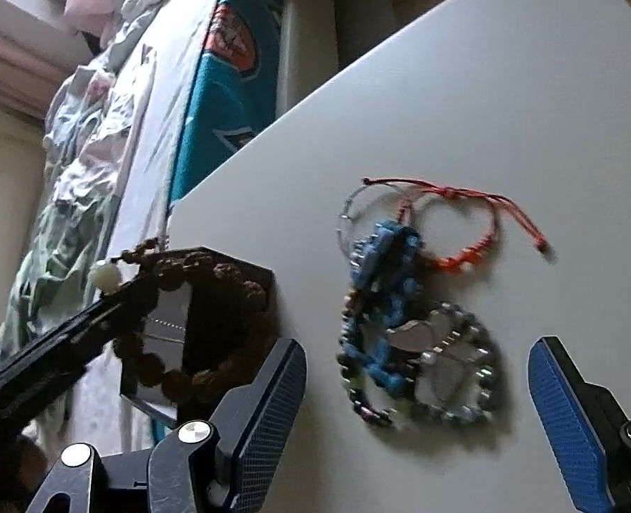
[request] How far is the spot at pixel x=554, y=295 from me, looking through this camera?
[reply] Close to 158 mm.
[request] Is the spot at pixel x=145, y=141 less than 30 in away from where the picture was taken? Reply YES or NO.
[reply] YES
